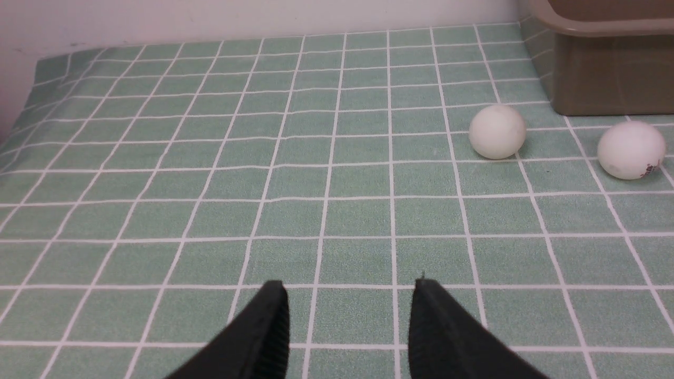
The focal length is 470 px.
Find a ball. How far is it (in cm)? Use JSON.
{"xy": [497, 130], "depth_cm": 34.8}
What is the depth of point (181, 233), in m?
0.336
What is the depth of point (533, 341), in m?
0.255
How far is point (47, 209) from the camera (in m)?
0.367
